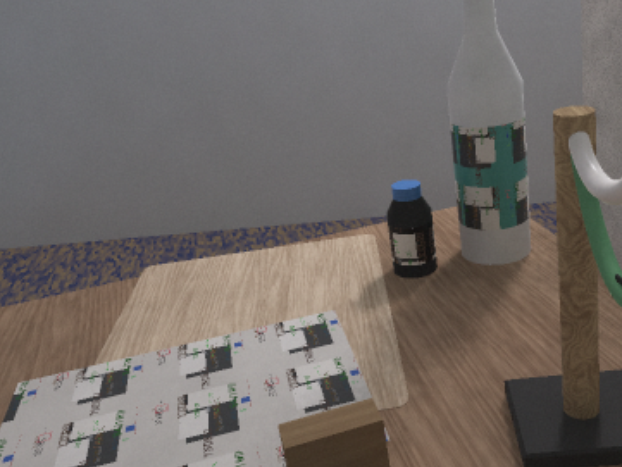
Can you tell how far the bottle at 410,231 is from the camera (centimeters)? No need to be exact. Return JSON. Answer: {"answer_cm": 72}
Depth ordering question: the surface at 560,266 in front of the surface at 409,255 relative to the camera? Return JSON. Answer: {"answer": true}
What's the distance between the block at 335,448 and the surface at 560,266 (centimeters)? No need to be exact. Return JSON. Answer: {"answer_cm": 19}
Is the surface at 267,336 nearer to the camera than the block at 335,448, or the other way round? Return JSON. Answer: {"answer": "block at 335,448"}
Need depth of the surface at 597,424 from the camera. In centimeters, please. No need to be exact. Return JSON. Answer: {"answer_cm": 47}
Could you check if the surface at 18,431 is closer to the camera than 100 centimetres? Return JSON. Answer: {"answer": true}
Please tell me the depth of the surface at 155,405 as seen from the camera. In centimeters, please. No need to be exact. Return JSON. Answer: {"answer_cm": 60}
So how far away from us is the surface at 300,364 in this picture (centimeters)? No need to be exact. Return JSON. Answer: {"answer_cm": 62}
